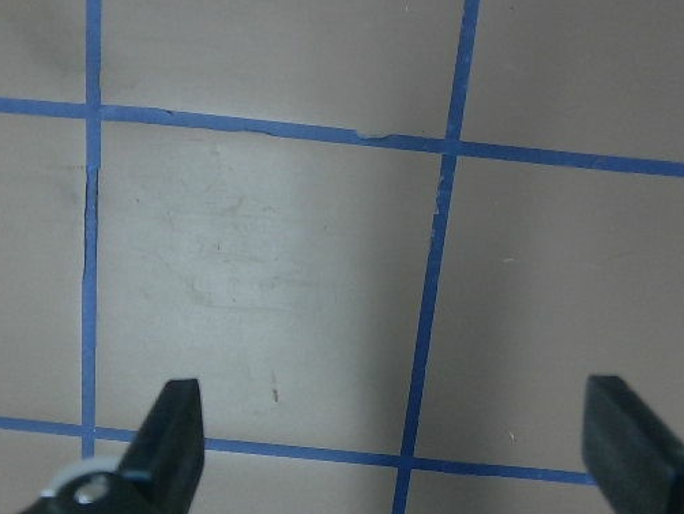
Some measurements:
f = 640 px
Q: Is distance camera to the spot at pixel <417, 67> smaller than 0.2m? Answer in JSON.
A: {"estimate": false}
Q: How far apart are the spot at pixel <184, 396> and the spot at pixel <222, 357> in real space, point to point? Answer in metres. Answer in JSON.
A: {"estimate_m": 0.339}
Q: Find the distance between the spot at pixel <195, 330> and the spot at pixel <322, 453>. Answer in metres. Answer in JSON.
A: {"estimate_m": 0.134}
